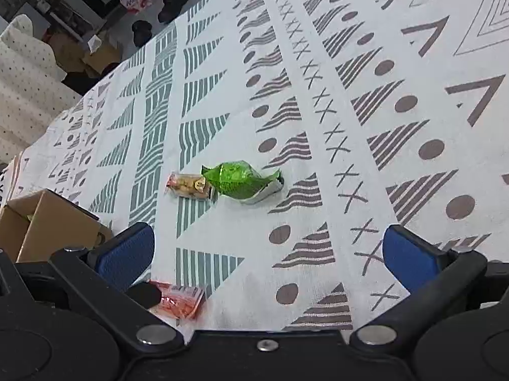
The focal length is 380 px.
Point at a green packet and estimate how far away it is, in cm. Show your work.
Pixel: (235, 181)
Endpoints: (201, 171), (278, 190)
Span in the image = sqrt((278 - 201)^2 + (190 - 171)^2) = 79 px
Real span ≈ 6.3 cm
Depth = focal length * real span / span in the image = 380 * 6.3 / 79 = 30.3 cm
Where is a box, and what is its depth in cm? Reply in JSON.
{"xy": [40, 223], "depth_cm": 31.4}
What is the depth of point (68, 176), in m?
0.590
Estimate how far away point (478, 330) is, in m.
0.051
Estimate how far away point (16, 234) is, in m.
0.408
